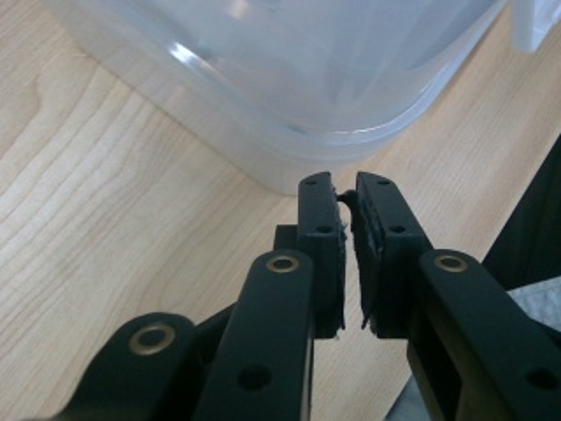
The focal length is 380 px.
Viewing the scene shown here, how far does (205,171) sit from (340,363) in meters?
0.127

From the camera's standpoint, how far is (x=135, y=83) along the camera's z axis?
0.210 metres

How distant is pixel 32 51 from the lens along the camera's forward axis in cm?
21.6

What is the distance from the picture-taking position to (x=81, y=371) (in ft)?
0.644

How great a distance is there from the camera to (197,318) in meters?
0.202

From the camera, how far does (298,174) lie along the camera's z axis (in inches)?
8.36

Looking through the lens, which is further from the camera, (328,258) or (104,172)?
(104,172)

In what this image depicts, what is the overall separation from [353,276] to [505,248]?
156mm

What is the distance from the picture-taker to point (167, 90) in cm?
20.9

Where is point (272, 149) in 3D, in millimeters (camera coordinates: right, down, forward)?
(-4, -34, 214)

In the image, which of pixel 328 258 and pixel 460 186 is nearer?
pixel 328 258

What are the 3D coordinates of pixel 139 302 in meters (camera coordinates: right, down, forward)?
(-0.071, 0.047, 0.201)

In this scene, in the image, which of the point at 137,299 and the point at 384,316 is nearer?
the point at 384,316

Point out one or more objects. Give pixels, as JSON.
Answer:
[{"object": "clear plastic box", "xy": [297, 79]}]

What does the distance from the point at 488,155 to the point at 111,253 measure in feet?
0.722

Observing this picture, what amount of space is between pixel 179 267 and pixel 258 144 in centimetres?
7.8

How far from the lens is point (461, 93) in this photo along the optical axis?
0.224 metres

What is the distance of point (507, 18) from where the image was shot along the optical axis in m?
0.233
